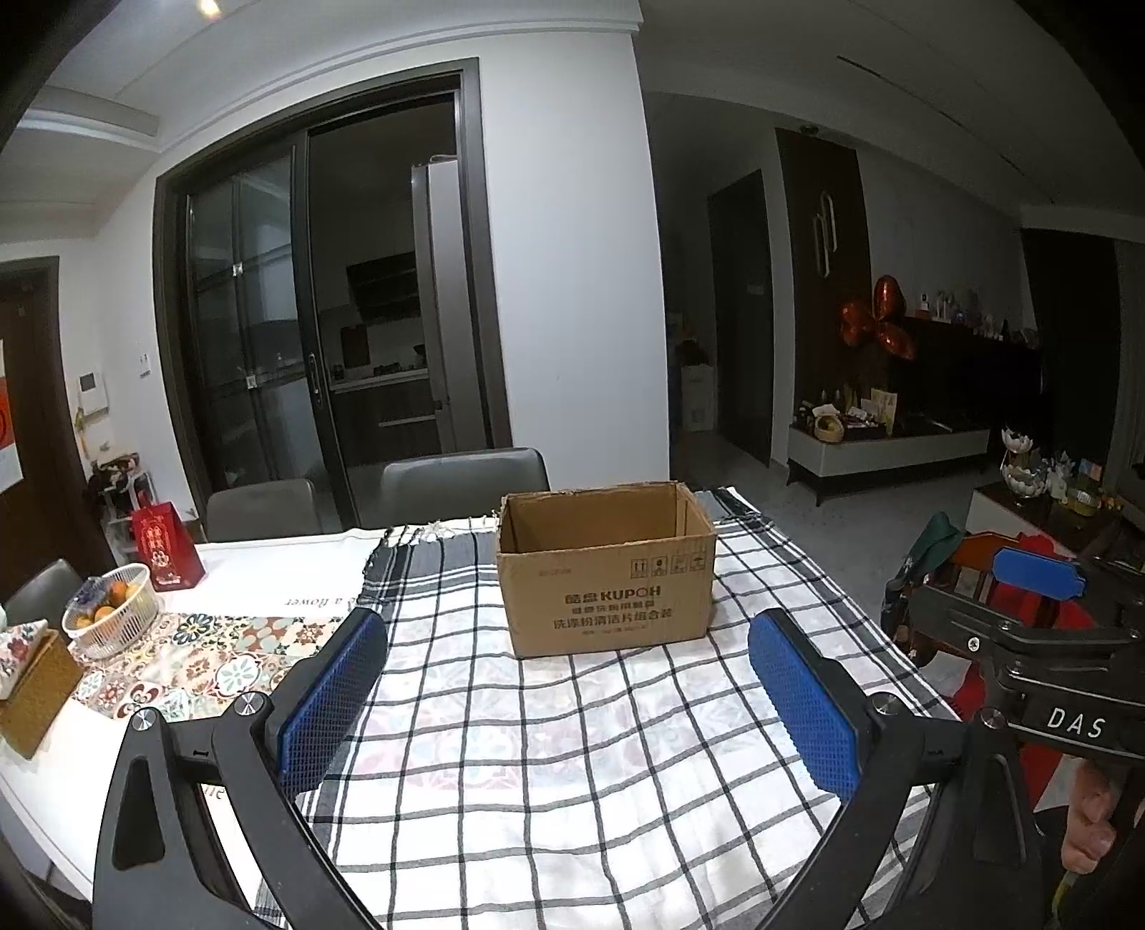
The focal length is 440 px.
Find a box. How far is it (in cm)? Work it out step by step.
Pixel: (610, 566)
Edge pixels: (499, 577), (713, 560)
Size in the image = sqrt((713 - 499)^2 + (577 - 560)^2) = 215 px
Physical size ≈ 22.8 cm
Distance = focal length * physical size / size in the image = 440 * 22.8 / 215 = 46.7 cm
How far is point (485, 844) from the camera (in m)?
0.27
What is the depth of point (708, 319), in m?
3.51
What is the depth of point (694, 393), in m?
3.60
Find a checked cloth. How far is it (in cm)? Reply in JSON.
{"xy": [634, 789], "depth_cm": 32.1}
